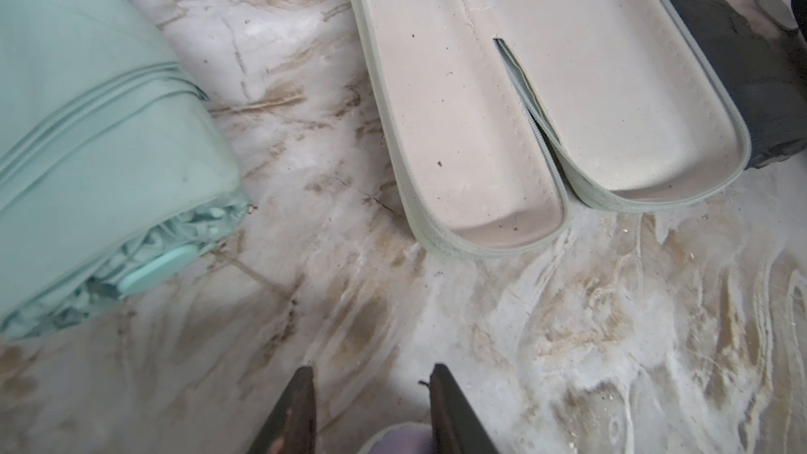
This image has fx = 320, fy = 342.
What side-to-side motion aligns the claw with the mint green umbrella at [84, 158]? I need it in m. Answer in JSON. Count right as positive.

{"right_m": -0.074}

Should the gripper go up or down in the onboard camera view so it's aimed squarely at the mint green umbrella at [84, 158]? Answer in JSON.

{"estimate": "up"}

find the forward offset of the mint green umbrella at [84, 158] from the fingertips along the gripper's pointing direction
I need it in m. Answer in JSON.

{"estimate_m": 0.016}

